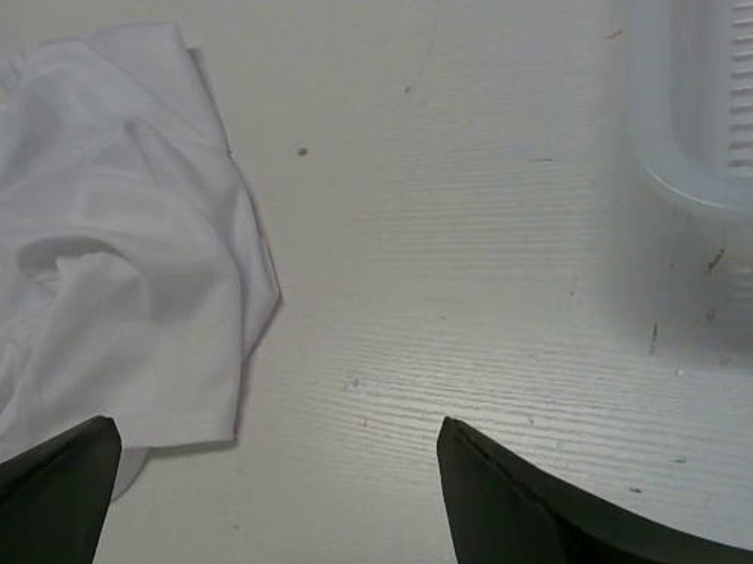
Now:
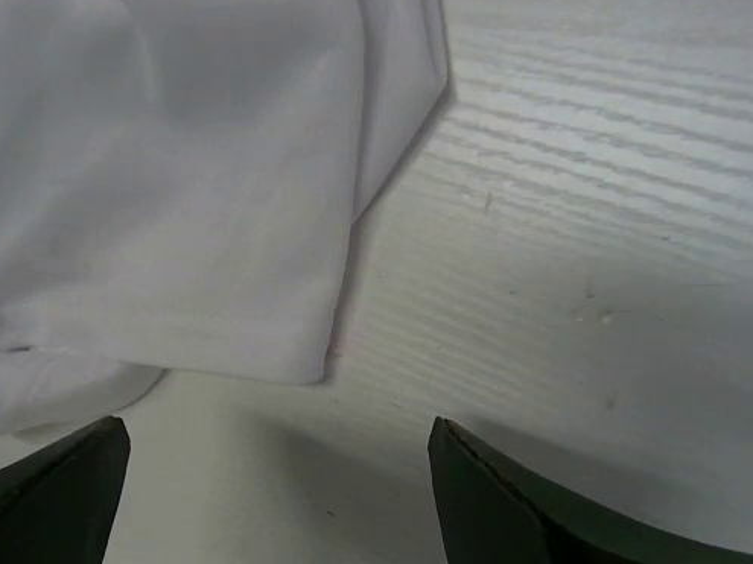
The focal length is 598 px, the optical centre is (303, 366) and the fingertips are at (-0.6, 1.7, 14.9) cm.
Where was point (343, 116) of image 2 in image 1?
[233, 311]
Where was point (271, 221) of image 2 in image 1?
[201, 362]
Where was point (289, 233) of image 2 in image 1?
[210, 367]
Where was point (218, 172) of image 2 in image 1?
[174, 342]
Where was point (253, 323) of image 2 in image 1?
[194, 416]
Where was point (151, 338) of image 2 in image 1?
[138, 432]
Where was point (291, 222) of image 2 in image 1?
[211, 362]
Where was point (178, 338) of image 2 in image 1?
[154, 430]
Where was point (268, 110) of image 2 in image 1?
[198, 310]
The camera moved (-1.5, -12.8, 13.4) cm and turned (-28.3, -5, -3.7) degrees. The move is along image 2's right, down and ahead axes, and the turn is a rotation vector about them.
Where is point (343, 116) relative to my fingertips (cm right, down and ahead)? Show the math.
In image 1: (233, 311)
Lens distortion: small
With the camera's turn undone = (233, 311) rotated by (28.3, 5, 3.7) degrees = (293, -33)
Disparity in y = -33 − 116 = -149 px
Pixels from centre = -33 − 366 = -399 px
Depth = (focal length × move down − pixels from centre × move ahead) ÷ disparity = (598 × (-12.8) − (-399) × 13.4) ÷ (-149) = (-7654.4 − (-5346.6)) ÷ (-149) = -2307.8 ÷ (-149) = 15.5 cm
Right of the camera = (x − centre x) × depth ÷ focal length = (343 − 303) × 15.5 ÷ 598 = 1.0 cm
Down from the camera = (y − centre y) × depth ÷ focal length = (116 − 366) × 15.5 ÷ 598 = -6.5 cm
Offset = (right, down, depth) − fingertips = (1.0, -6.5, 15.5) − (-0.6, 1.7, 14.9) = (1.6, -8.2, 0.6) cm
Would the fingertips close on that exact spot? no
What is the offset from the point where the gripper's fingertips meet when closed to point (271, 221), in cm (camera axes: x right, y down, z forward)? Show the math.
In image 1: (201, 362)
Lens distortion: small
With the camera's turn undone = (201, 362) rotated by (28.3, 5, 3.7) degrees = (256, 35)
Disparity in y = 35 − 221 = -186 px
Pixels from centre = 35 − 366 = -331 px
Depth = (focal length × move down − pixels from centre × move ahead) ÷ disparity = (598 × (-12.8) − (-331) × 13.4) ÷ (-186) = (-7654.4 − (-4435.4)) ÷ (-186) = -3219 ÷ (-186) = 17.3 cm
Right of the camera = (x − centre x) × depth ÷ focal length = (271 − 303) × 17.3 ÷ 598 = -0.9 cm
Down from the camera = (y − centre y) × depth ÷ focal length = (221 − 366) × 17.3 ÷ 598 = -4.2 cm
Offset = (right, down, depth) − fingertips = (-0.9, -4.2, 17.3) − (-0.6, 1.7, 14.9) = (-0.3, -5.9, 2.4) cm
Would the fingertips close on that exact spot? no
